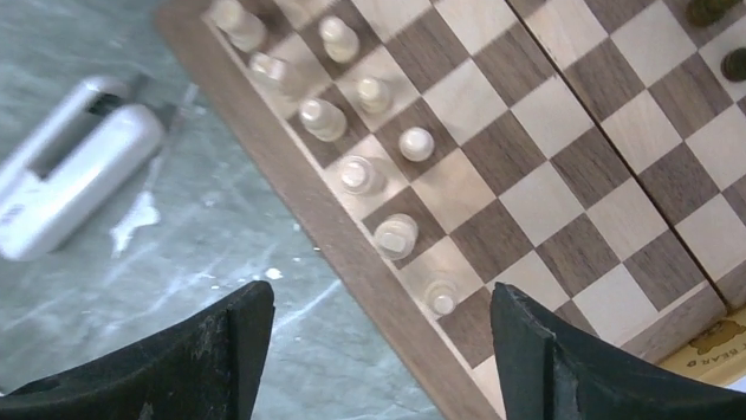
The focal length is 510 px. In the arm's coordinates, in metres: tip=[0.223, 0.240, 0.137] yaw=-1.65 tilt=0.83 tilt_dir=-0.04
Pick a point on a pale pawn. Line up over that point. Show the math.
Pale pawn: at (341, 40)
Where the gripper would land: (399, 261)
Gap right in the picture ≈ -0.025 m
Gap up in the picture ≈ 0.099 m
Picture right, in the arm's axes = (cos(yaw), sin(yaw)) = (cos(-1.65), sin(-1.65)) = (-0.079, -0.997)
Picture up, in the arm's axes = (-sin(yaw), cos(yaw)) = (0.997, -0.079)
Move = gap right × picture right + gap up × picture up = -0.025 × (-0.079, -0.997) + 0.099 × (0.997, -0.079) = (0.101, 0.017) m
New position = tip + move = (0.223, 0.240) + (0.101, 0.017) = (0.324, 0.257) m
Length of the move = √(0.101² + 0.017²) = 0.102 m
Lined up before moving (within 0.02 m)? 0.102 ≥ 0.02, so no
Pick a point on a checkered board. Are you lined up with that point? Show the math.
Checkered board: at (532, 210)
Where the gripper would land: (399, 261)
Gap right in the picture ≈ 0.065 m
Gap up in the picture ≈ 0.025 m
Picture right, in the arm's axes = (cos(yaw), sin(yaw)) = (cos(-1.65), sin(-1.65)) = (-0.079, -0.997)
Picture up, in the arm's axes = (-sin(yaw), cos(yaw)) = (0.997, -0.079)
Move = gap right × picture right + gap up × picture up = 0.065 × (-0.079, -0.997) + 0.025 × (0.997, -0.079) = (0.020, -0.067) m
New position = tip + move = (0.223, 0.240) + (0.020, -0.067) = (0.243, 0.173) m
Length of the move = √(0.020² + (-0.067)²) = 0.070 m
Lined up (within 0.02 m)? 0.070 ≥ 0.02, so no
